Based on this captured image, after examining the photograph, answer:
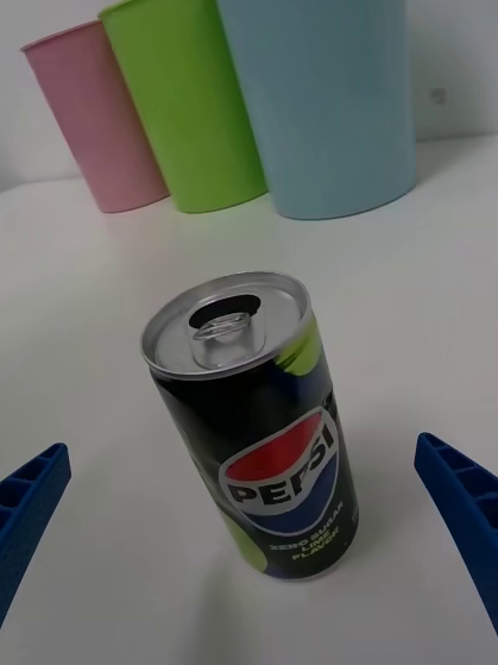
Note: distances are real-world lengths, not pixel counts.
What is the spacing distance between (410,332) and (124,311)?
233mm

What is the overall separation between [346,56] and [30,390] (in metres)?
0.344

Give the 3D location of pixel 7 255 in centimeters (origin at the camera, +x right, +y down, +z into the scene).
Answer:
(-32.8, -10.5, 62.2)

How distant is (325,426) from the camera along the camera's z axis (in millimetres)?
150

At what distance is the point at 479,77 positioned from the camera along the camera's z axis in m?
0.485

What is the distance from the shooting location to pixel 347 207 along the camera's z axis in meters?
0.423

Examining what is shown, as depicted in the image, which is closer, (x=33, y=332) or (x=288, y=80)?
(x=288, y=80)

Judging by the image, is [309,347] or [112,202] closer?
[309,347]

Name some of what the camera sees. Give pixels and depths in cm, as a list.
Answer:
- aluminum can [253, 416]: 12.6 cm
- light blue bin [315, 74]: 36.3 cm

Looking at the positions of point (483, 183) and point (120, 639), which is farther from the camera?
point (483, 183)

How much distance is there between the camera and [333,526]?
165mm

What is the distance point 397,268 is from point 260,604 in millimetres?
240

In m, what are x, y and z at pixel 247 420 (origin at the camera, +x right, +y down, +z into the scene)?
(0.000, 0.024, 0.126)

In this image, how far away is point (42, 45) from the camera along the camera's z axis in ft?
1.738

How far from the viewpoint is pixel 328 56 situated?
354 millimetres

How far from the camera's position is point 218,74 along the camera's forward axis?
0.458 meters

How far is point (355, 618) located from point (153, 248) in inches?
16.06

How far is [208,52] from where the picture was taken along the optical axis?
0.446 meters
